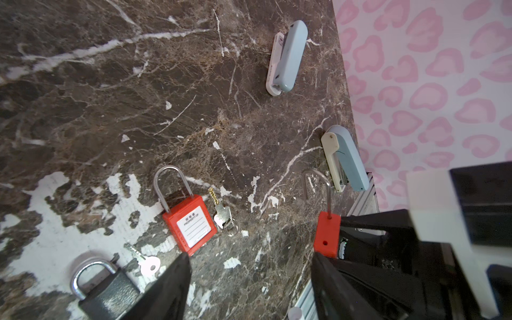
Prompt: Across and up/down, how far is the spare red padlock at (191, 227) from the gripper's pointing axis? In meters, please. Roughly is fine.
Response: 0.06 meters left, 0.05 meters down

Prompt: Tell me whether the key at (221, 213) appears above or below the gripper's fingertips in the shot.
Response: above

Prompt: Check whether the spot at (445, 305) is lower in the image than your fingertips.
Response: yes

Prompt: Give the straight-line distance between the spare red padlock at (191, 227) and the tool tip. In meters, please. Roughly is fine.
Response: 0.11 meters

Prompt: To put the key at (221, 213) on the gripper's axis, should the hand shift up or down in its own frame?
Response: down

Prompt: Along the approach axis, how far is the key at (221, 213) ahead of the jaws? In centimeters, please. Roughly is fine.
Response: 11 centimeters

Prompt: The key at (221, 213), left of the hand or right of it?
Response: left

